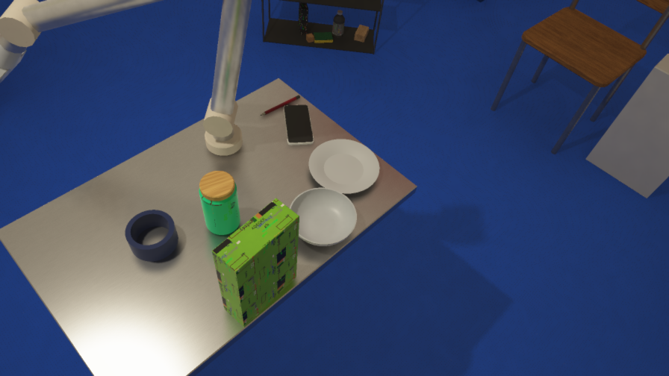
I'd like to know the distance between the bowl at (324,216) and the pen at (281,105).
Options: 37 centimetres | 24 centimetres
37 centimetres
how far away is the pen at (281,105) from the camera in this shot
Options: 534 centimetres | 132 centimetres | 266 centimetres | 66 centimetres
132 centimetres
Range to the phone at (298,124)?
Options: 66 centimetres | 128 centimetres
128 centimetres
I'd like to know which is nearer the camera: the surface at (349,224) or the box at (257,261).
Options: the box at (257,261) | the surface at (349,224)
the box at (257,261)
